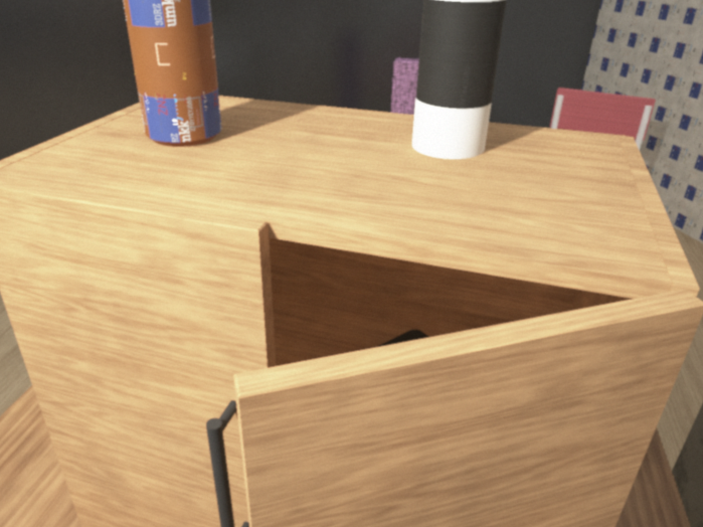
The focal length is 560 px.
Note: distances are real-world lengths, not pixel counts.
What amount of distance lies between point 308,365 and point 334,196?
0.171 meters

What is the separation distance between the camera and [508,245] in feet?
1.069

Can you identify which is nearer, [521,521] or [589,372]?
[589,372]

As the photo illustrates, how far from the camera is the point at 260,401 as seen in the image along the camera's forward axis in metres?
0.221

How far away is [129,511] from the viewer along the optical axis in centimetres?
54.4

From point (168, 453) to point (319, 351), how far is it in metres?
0.173

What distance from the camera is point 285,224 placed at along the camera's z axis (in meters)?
0.345

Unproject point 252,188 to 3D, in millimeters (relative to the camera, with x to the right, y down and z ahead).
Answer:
(-69, -52, 388)

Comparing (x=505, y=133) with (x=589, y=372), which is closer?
(x=589, y=372)

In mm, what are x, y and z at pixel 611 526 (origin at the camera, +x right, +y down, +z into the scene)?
(167, 169, 369)

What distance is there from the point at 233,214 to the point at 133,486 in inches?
12.50

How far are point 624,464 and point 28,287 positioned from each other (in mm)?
428

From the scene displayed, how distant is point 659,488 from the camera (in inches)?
28.41

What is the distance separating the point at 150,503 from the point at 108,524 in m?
0.085

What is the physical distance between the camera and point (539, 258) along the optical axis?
1.029 feet

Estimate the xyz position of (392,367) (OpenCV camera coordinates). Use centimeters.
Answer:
(1.7, 4.3, 23.5)

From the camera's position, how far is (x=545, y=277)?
0.312 meters

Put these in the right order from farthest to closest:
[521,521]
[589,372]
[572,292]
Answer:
[572,292] > [521,521] > [589,372]

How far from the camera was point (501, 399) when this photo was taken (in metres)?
0.268

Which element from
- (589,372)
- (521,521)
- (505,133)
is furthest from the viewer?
(505,133)

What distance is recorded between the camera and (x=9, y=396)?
6.645 feet

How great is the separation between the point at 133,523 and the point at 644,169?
0.562 metres
